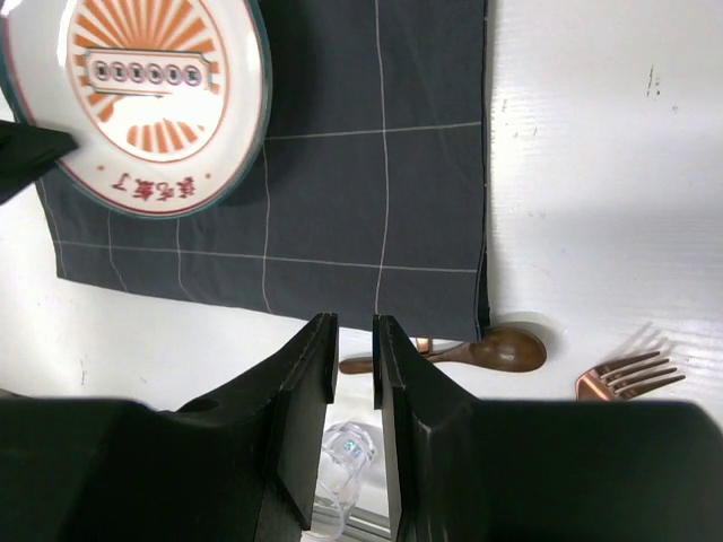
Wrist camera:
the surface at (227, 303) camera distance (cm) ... 37.8
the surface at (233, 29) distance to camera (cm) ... 26.6
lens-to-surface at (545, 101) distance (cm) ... 23.6
